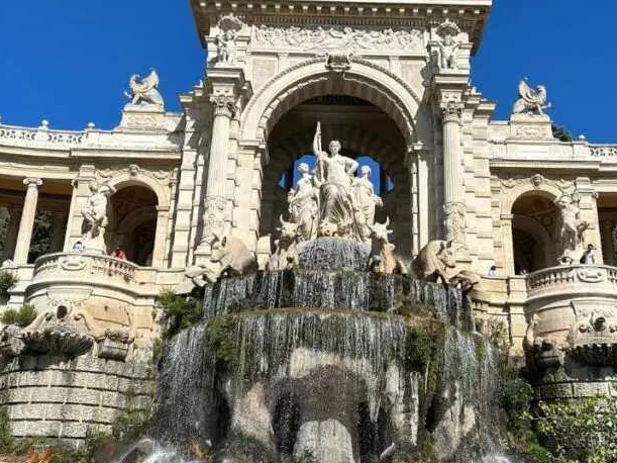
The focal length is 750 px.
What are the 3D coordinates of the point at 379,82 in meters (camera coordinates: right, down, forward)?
(3.14, -6.61, 32.90)

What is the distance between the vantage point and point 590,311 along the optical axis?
75.8 feet

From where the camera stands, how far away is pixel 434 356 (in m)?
19.1

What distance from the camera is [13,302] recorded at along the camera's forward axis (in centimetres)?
2726

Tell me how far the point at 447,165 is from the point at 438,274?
699 cm

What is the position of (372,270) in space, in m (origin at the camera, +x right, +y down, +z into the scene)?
(1.95, 1.18, 22.93)

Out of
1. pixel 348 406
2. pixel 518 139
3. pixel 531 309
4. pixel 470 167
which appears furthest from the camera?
pixel 518 139

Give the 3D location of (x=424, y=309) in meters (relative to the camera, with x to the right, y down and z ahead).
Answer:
(3.47, 2.33, 22.32)

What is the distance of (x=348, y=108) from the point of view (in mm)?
38443

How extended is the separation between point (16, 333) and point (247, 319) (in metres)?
7.81

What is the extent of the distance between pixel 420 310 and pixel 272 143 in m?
19.3

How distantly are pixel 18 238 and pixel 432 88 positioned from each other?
72.6 ft

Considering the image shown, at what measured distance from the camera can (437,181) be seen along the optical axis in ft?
102

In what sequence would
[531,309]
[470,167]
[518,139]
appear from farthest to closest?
[518,139]
[470,167]
[531,309]

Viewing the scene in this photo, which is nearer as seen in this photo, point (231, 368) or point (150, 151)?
point (231, 368)

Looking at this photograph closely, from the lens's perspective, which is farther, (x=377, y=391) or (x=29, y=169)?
(x=29, y=169)

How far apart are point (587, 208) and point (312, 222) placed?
55.5 ft

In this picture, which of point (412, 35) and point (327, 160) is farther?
point (412, 35)

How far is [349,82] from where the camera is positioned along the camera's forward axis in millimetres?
33306

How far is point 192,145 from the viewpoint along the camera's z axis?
1317 inches

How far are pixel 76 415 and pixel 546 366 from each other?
13.7 metres

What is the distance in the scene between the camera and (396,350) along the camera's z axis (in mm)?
18685

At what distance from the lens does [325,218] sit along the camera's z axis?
27.1m
